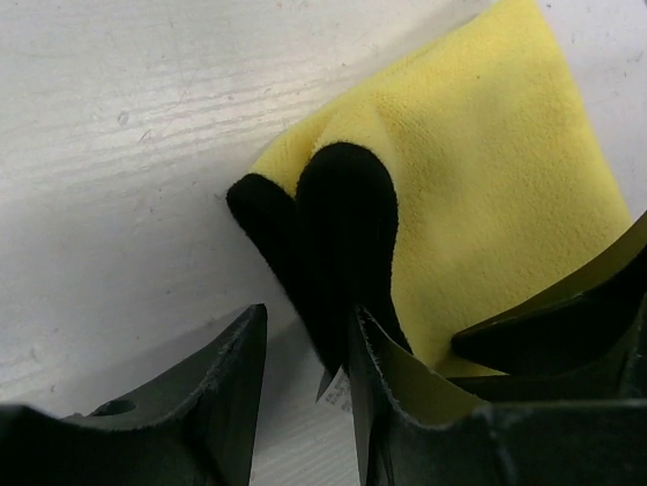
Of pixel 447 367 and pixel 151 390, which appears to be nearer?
pixel 151 390

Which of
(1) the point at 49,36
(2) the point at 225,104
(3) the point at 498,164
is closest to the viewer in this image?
(1) the point at 49,36

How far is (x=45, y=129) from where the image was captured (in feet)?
0.41

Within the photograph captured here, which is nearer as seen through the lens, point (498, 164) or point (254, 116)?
point (254, 116)

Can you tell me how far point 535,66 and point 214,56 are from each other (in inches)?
4.87

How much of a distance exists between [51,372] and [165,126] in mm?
78

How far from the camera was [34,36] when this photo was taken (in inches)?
4.77

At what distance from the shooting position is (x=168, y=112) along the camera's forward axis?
137 millimetres

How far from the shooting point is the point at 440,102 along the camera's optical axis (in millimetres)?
155

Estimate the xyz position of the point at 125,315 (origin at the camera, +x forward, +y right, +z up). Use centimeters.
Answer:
(13.5, -5.9, -2.1)

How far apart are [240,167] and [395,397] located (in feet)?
0.31

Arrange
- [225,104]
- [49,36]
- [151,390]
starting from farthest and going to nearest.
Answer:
[225,104] → [49,36] → [151,390]

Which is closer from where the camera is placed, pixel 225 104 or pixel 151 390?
pixel 151 390

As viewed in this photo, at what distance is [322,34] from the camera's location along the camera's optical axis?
0.16 metres

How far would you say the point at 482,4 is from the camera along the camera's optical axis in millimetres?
191

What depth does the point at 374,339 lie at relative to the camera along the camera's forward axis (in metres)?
0.11

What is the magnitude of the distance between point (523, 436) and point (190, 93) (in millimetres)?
136

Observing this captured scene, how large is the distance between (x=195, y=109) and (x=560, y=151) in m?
0.14

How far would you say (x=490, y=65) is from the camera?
165 millimetres

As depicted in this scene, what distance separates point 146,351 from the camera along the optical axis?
0.452 ft

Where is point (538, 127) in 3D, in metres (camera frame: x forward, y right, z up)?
(0.179, 0.087, 0.047)

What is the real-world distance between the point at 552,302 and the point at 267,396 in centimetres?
9.7

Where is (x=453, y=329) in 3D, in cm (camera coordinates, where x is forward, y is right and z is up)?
(17.6, 5.1, -3.4)
